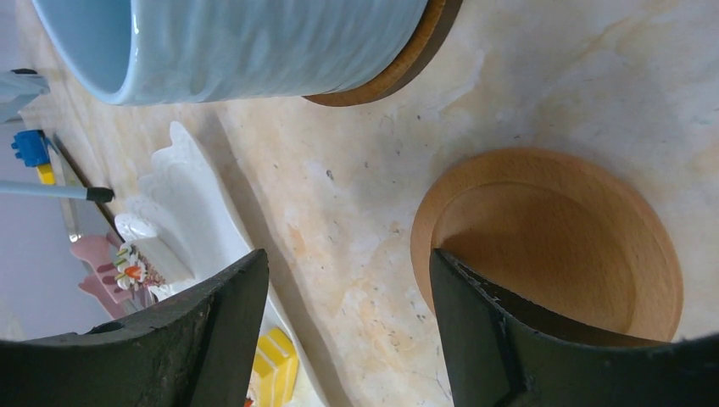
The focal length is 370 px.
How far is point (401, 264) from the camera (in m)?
0.174
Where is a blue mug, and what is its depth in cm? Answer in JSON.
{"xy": [237, 43], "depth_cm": 8.2}
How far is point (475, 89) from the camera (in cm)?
12.7
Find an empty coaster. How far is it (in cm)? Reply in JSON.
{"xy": [550, 245], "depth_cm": 11.8}
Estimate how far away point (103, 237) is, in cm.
55.6
